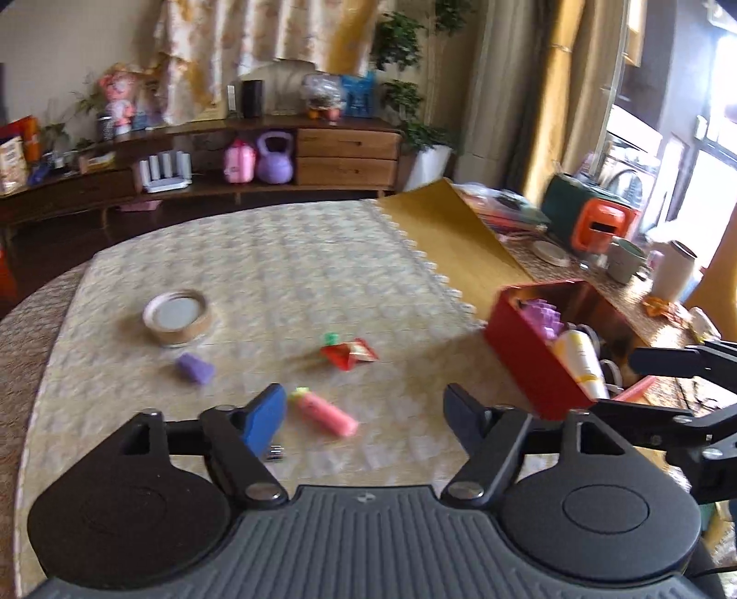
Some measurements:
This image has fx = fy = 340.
Need depth of the cream tablecloth at (286,257) from the camera. Use m. -> 0.487 m
Need depth of the point at (196,443) from the camera. Use m. -> 0.082 m
Need depth of the point at (274,261) from the camera. Use m. -> 0.478 m
Need depth of the point at (386,185) from the camera. Use m. -> 1.701 m
